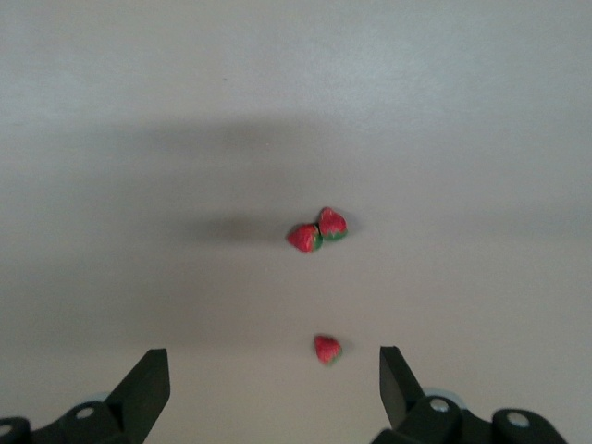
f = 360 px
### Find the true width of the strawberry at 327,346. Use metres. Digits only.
0.032

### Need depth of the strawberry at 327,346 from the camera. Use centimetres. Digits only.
44.4

